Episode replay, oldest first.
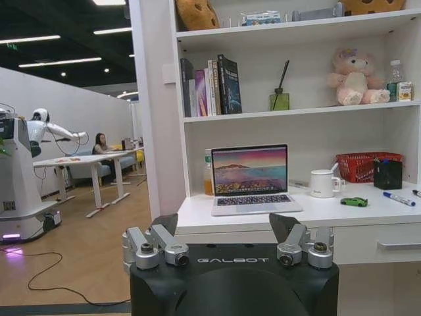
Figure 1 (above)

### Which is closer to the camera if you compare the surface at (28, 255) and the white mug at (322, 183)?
white mug at (322, 183)

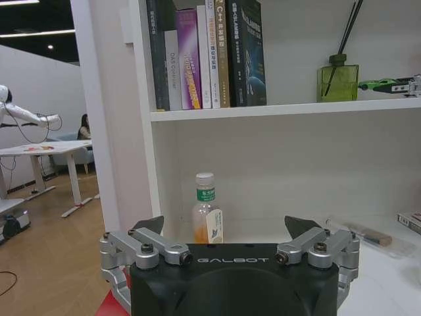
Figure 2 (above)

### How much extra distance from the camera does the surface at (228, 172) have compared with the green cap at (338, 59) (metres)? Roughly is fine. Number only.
0.1

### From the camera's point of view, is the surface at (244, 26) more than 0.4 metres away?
Yes.

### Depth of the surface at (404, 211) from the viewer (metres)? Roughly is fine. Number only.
0.7

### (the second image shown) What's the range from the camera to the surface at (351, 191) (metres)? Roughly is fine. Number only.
0.7

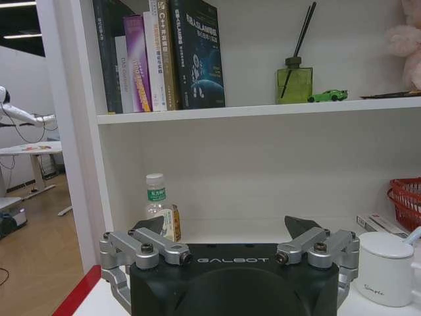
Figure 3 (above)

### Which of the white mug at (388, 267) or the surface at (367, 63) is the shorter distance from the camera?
white mug at (388, 267)

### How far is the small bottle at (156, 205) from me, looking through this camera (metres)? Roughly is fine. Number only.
0.6

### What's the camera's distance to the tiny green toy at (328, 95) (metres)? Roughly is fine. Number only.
0.5

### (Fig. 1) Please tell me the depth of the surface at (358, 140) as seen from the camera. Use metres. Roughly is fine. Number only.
1.2

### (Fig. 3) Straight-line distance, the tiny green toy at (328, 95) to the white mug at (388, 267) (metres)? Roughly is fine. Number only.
0.3

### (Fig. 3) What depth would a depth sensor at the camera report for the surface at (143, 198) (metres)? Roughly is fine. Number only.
0.7

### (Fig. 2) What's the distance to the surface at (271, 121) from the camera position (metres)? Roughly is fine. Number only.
0.7

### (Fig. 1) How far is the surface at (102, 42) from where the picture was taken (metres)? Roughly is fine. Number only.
3.9

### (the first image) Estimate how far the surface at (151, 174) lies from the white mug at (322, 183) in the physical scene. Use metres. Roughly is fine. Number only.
0.7

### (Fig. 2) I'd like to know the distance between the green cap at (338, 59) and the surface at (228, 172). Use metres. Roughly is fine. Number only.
0.4

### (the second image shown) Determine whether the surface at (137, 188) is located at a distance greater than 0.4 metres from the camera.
Yes.

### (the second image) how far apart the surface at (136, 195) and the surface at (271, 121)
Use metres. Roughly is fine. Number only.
0.4

